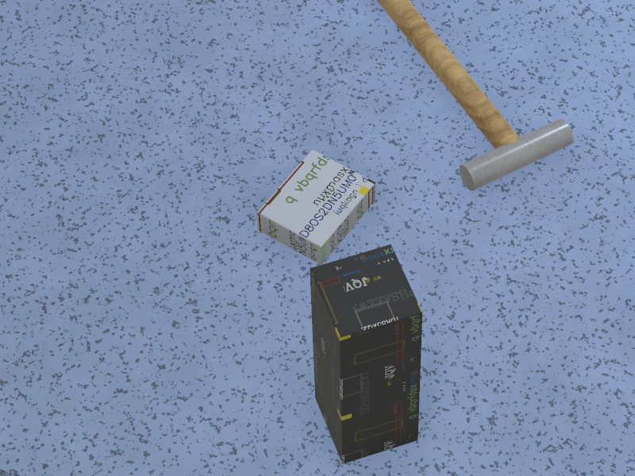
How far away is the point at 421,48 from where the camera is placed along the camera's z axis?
202.7 cm

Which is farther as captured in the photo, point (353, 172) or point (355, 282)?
point (353, 172)

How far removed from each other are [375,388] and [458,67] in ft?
1.414

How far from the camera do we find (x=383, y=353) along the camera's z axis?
5.434 feet

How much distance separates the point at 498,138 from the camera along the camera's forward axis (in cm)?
195.4

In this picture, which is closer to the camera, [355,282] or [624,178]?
[355,282]

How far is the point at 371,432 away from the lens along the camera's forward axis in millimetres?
1750

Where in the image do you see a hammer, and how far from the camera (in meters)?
[477, 105], 1.976 meters

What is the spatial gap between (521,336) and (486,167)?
0.176 metres

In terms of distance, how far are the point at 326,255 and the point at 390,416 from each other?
214 mm

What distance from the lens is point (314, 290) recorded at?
1.663 meters

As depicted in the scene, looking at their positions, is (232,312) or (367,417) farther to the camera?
(232,312)

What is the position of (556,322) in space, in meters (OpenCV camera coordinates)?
(0.214, 0.076, 1.857)

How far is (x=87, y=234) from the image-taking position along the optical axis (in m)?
1.926

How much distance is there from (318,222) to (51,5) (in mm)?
404

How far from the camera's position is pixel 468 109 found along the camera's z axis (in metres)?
1.982

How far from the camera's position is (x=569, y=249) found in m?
1.904

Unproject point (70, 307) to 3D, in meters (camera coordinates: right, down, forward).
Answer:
(-0.224, 0.063, 1.878)
